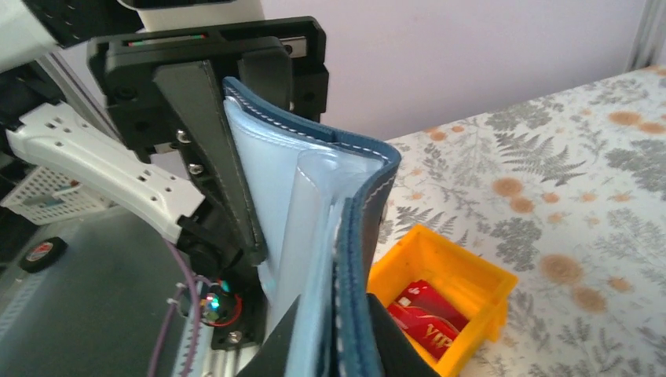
Question: Toward which side of the frame must the card holder at 320,169 be moved to get to the red credit card at 426,316? Select left or right.
[a] right [b] left
Answer: a

Question: Relative to where the red credit card at 426,316 is in the frame, is the card holder at 320,169 up or down?
[a] down [b] up
Answer: b

Question: Toward the card holder at 320,169: does the red credit card at 426,316 go closer to the camera or farther from the camera?
[a] farther [b] closer
Answer: b

